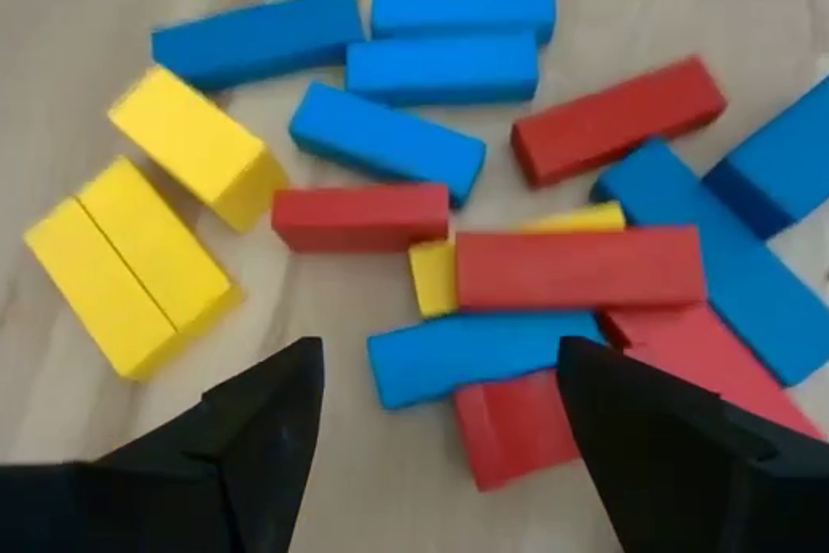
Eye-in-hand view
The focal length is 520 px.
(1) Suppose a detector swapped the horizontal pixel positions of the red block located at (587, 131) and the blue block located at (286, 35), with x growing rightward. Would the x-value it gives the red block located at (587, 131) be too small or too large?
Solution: too small
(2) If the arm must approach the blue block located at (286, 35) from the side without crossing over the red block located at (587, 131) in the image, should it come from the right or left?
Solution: left
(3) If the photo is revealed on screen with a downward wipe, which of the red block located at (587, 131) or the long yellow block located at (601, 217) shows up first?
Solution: the red block
